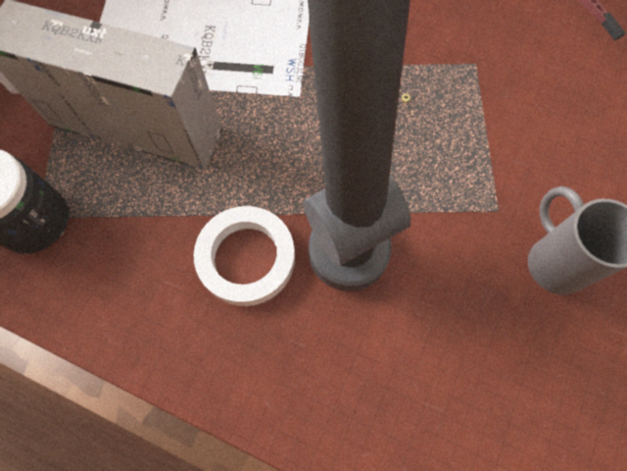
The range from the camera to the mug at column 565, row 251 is 0.495 meters.
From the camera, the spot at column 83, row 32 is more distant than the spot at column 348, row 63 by 0.240 meters.
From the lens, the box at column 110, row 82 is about 0.492 meters away.
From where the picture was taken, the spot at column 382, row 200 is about 0.415 meters away.
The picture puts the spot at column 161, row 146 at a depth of 0.598 meters.
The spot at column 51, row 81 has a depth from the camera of 0.529 meters.
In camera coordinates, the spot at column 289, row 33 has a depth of 0.696 meters.
